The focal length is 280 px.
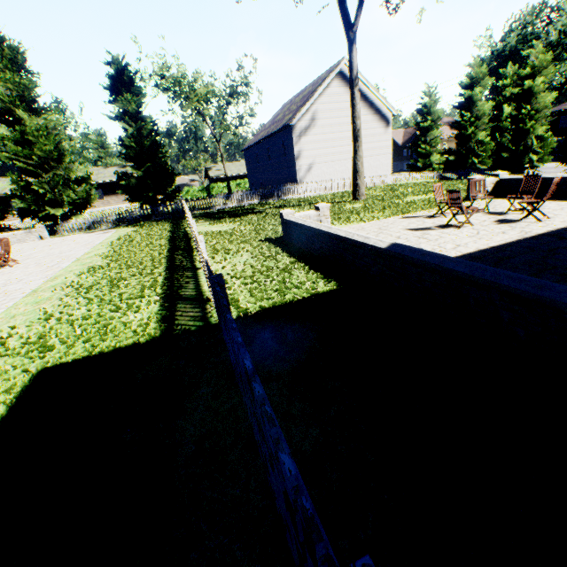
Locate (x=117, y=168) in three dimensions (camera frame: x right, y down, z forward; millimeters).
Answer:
(-25104, -17338, 42844)

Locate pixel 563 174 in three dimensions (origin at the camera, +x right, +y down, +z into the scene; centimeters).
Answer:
(1023, -396, 1034)

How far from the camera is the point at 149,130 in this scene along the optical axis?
75.8 feet

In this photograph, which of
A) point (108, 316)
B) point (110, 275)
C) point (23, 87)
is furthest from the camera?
point (23, 87)

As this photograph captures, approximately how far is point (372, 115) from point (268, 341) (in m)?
28.7

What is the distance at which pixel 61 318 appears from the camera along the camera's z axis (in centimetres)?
608

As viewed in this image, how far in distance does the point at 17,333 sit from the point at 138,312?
2.33 meters

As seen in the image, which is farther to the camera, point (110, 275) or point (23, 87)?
point (23, 87)

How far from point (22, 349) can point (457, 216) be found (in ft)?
40.5

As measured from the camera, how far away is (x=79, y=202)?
2288cm

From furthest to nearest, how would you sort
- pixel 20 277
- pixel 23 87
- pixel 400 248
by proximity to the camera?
pixel 23 87, pixel 20 277, pixel 400 248

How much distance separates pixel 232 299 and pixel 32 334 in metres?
3.95

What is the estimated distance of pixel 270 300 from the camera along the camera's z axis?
5309mm

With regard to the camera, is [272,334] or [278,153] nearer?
[272,334]

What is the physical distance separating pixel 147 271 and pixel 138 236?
25.7ft

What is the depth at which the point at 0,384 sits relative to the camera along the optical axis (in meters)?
4.01

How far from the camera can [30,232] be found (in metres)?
19.6

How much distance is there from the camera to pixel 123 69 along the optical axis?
21203 millimetres

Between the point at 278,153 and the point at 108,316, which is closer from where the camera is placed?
the point at 108,316

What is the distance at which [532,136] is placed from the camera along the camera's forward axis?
24.6 m

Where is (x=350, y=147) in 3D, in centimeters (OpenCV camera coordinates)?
(624, -1270, 2647)

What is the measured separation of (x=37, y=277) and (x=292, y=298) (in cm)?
960

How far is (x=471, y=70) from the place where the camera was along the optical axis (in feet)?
91.8
